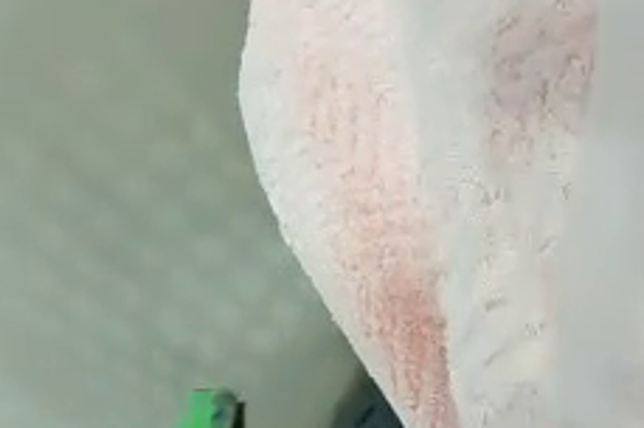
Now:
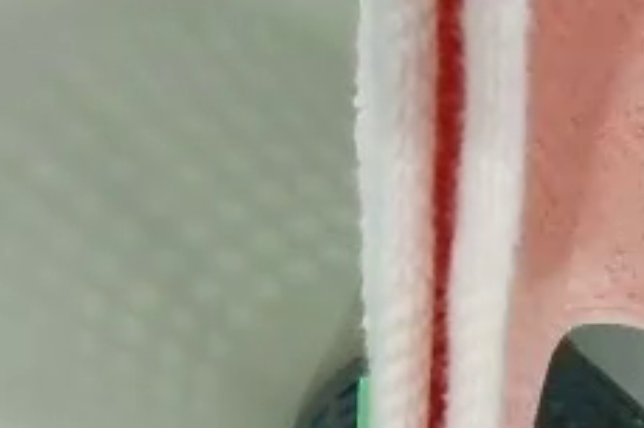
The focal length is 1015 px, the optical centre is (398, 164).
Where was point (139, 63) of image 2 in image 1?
[187, 51]
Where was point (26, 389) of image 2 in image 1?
[51, 384]
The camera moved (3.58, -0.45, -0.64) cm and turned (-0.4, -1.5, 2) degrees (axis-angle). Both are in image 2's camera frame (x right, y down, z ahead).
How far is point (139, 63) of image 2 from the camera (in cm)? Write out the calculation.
In image 1: (187, 51)
Lens distortion: too large to triangulate
Depth: about 46.8 cm
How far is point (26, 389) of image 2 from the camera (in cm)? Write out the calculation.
In image 1: (51, 384)
Lens distortion: too large to triangulate
Depth: about 50.5 cm
